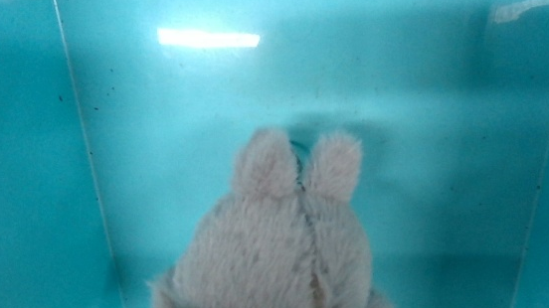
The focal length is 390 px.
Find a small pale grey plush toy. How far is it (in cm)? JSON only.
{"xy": [269, 284], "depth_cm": 11.8}
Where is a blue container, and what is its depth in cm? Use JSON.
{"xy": [459, 59], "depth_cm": 16.1}
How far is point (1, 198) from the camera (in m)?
0.143
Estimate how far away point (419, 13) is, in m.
0.156
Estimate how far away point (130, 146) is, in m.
0.186
